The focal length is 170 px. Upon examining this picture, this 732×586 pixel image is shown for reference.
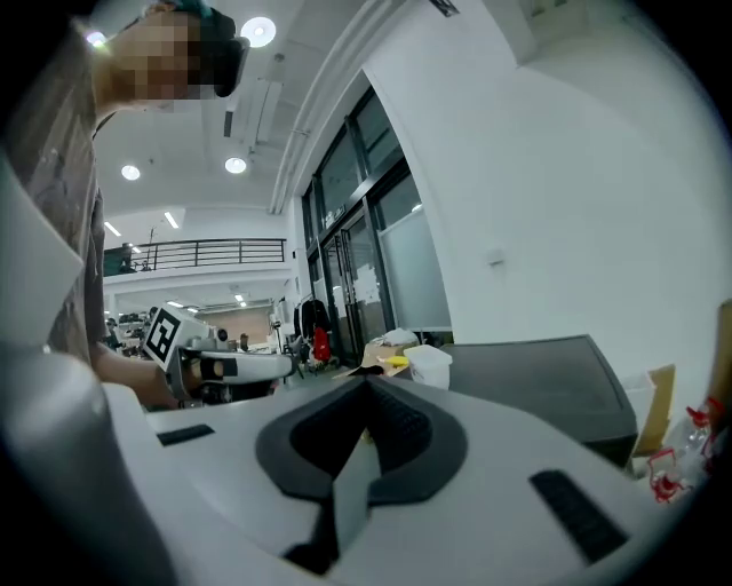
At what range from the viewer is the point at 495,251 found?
85.8 centimetres

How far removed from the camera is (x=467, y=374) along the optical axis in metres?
0.41

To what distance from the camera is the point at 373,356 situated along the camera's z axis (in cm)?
160.7

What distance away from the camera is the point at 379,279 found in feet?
6.91

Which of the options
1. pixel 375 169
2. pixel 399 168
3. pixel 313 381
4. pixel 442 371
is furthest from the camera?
pixel 313 381

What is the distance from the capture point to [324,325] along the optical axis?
322.0 centimetres

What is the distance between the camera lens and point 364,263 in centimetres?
244.1

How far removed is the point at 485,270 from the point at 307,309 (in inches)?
114.42

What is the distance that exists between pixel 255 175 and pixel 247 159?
540mm

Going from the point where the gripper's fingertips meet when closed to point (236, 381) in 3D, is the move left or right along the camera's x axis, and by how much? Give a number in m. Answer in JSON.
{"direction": "left", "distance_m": 0.129}

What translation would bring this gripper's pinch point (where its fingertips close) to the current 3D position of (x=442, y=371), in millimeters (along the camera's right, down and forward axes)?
(185, 131, 249)

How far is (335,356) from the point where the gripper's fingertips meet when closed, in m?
3.42

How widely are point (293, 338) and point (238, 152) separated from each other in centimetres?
464.4

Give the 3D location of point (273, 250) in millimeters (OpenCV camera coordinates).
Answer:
(-2738, -1243, 4826)

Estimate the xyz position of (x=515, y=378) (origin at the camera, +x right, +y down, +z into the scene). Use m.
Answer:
(0.355, 0.205, 0.303)

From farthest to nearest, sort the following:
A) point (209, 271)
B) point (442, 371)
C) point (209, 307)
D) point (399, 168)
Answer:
point (209, 307), point (209, 271), point (399, 168), point (442, 371)

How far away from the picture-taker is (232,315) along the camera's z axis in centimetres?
448.3

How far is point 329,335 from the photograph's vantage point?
331.9 cm

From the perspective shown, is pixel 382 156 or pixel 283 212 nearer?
pixel 382 156

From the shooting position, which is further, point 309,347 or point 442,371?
point 309,347

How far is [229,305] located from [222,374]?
5.86m

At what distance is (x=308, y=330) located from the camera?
307.6cm

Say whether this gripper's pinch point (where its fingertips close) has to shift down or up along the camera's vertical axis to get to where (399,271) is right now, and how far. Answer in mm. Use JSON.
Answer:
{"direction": "up", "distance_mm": 272}

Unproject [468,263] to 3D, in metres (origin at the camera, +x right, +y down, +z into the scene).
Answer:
(0.672, -0.175, 1.009)

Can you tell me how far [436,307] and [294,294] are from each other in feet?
13.13

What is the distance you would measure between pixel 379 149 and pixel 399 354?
263.0cm
